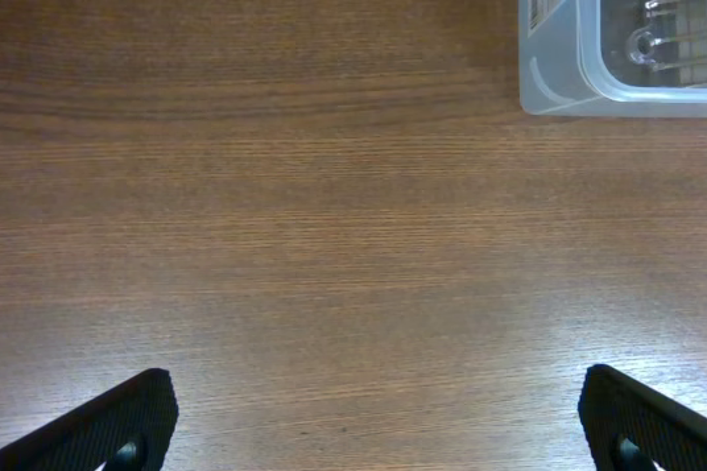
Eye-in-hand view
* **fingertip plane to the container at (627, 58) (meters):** 0.222
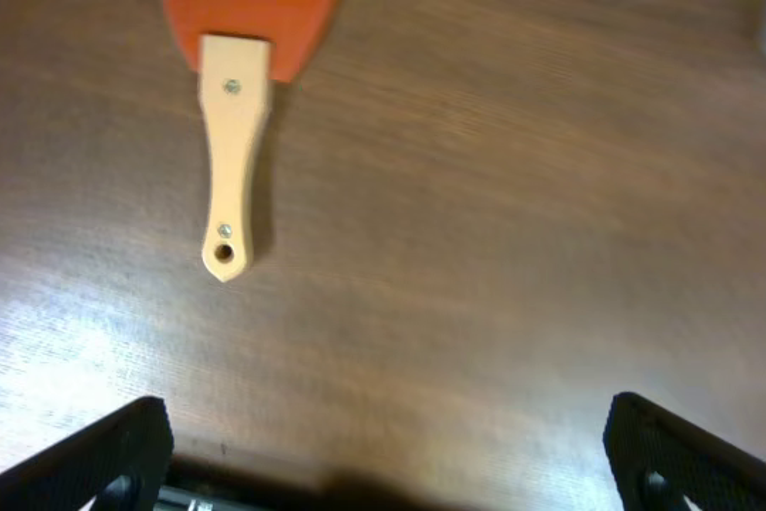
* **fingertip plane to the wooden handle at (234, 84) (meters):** 0.183
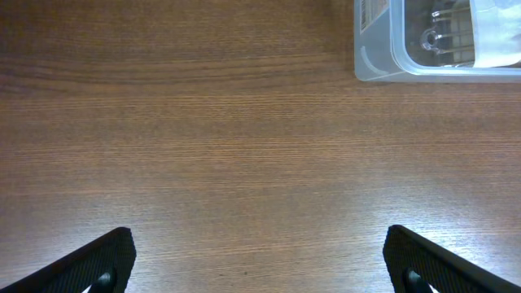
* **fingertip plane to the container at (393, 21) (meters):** 0.128
